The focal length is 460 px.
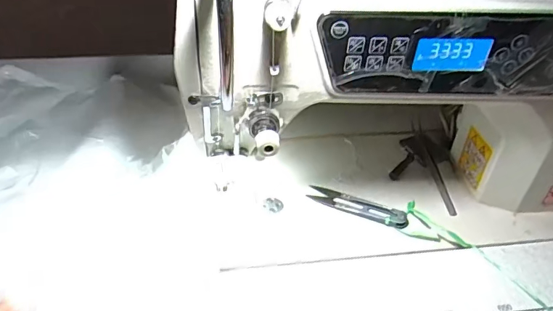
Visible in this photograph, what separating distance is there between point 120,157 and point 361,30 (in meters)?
0.252

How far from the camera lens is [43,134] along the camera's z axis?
0.425m

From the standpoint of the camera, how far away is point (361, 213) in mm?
441

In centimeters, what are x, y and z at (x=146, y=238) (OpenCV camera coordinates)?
(-11.5, 7.4, 40.4)

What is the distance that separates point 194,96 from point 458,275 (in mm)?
265

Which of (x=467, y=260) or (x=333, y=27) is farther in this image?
(x=467, y=260)

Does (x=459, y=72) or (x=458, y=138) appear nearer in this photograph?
(x=459, y=72)

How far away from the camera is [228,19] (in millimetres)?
274

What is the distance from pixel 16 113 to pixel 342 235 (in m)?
0.384

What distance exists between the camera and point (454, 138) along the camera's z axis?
0.495 metres

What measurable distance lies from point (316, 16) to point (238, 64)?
65 millimetres

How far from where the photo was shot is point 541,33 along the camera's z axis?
32.3 cm

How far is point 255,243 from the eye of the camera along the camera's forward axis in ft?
1.391

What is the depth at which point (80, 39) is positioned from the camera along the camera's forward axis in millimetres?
1939

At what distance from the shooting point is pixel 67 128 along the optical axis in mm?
439

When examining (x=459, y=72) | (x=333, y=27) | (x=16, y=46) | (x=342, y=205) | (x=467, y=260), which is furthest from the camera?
(x=16, y=46)

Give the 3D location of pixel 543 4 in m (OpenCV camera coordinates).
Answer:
(0.185, -0.104, 0.316)

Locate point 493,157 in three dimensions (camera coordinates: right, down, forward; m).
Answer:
(0.203, 0.002, 0.425)

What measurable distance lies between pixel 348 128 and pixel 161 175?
227 millimetres

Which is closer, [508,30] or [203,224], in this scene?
[508,30]

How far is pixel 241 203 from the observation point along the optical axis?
45.0cm

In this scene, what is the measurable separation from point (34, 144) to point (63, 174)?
0.151 ft

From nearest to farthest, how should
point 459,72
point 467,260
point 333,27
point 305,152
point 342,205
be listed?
point 333,27
point 459,72
point 467,260
point 342,205
point 305,152
